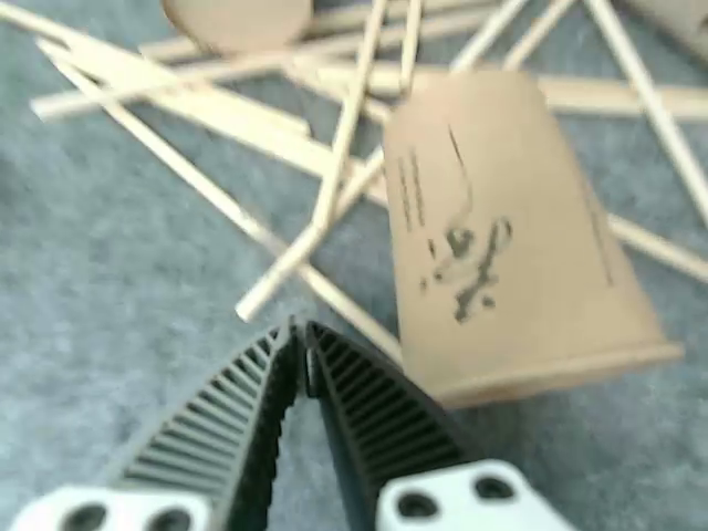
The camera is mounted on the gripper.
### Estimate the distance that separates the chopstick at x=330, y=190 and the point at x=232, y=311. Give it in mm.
52mm

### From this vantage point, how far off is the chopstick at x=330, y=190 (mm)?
172mm

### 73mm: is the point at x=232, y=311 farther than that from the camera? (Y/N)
Y

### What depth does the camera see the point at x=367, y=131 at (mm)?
182mm

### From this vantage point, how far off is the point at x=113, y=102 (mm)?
175mm

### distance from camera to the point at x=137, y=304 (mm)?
162mm

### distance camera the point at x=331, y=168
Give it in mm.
174mm

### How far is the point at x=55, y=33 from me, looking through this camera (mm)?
184mm

